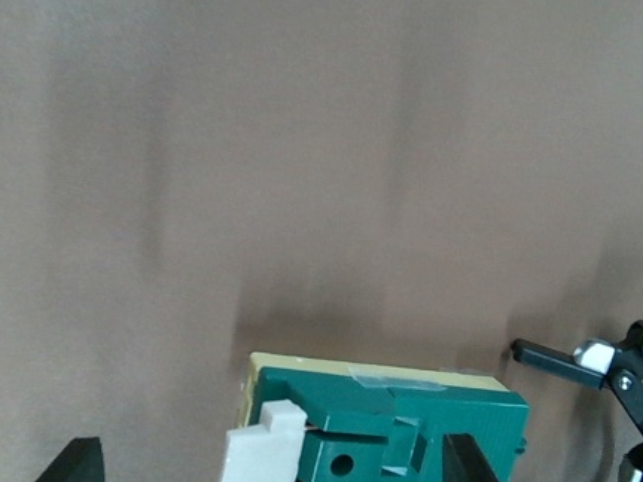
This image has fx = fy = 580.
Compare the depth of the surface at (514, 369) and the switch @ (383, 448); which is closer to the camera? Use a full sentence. Checking the surface at (514, 369) against the switch @ (383, 448), the one with less depth is the switch @ (383, 448).
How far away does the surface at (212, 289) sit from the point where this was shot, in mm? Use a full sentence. The depth of the surface at (212, 289) is 228 mm.
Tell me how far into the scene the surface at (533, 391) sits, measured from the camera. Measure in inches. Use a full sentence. The range from the camera to the surface at (533, 391) is 11.3 in.
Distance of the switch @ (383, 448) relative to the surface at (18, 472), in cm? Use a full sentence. The actual distance between the surface at (18, 472) and the switch @ (383, 448) is close to 14.1 cm.
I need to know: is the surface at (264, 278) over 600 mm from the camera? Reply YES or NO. NO
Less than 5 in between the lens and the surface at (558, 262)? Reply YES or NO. NO
